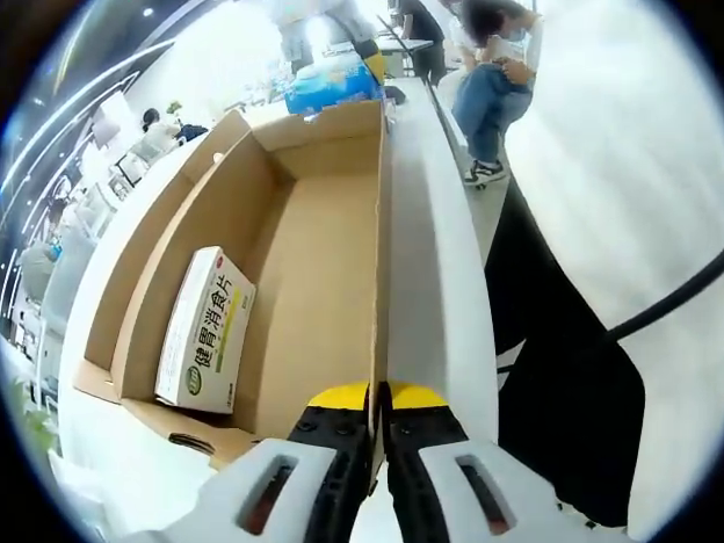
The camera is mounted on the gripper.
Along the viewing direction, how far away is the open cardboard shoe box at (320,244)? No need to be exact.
about 0.23 m
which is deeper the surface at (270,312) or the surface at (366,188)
the surface at (366,188)
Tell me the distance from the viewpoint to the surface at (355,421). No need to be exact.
about 0.07 m
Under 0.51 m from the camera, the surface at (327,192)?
yes
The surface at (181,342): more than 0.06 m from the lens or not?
yes
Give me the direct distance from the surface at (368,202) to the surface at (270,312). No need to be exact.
about 0.14 m
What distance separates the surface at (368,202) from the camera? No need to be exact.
about 0.24 m
